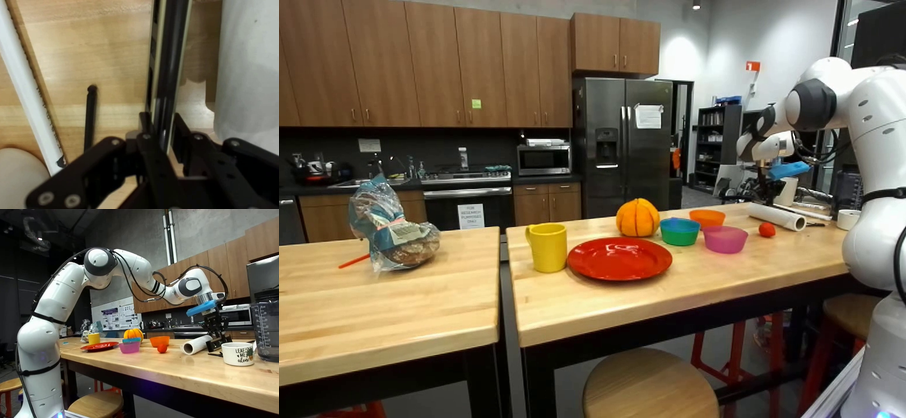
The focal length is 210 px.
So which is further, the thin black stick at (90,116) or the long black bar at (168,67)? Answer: the thin black stick
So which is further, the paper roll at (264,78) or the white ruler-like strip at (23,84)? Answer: the white ruler-like strip
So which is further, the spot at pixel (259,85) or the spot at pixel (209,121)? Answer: the spot at pixel (209,121)
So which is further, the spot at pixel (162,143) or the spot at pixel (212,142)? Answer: the spot at pixel (162,143)
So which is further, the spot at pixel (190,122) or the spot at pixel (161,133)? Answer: the spot at pixel (190,122)
